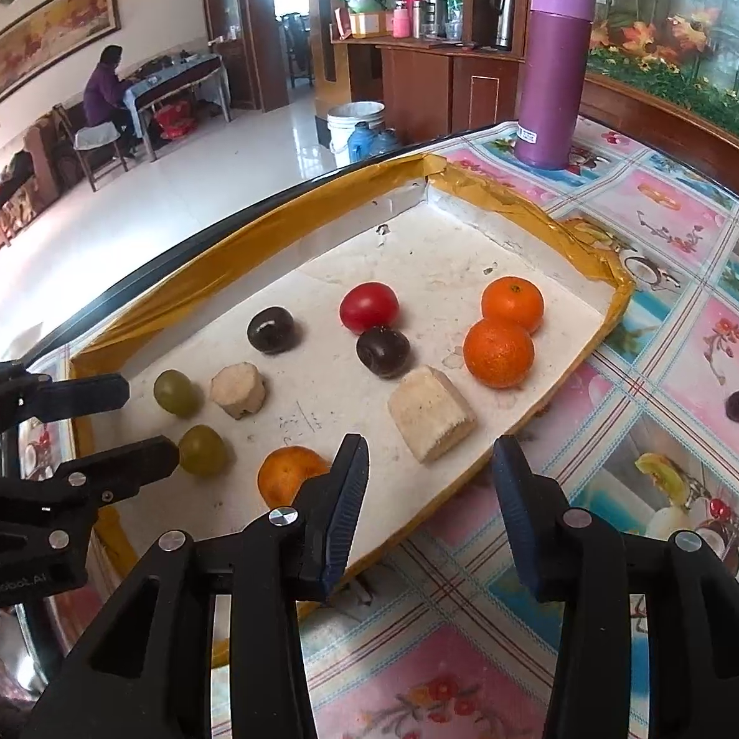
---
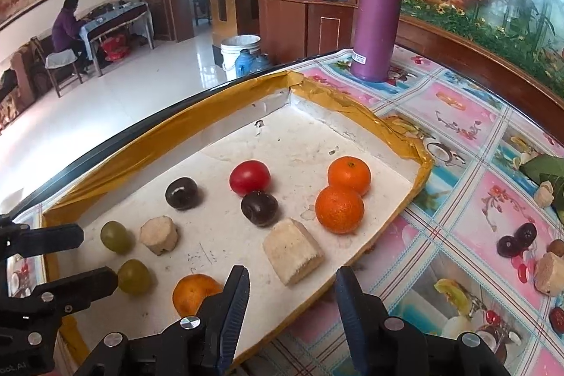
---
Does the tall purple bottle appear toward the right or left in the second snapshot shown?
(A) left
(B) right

B

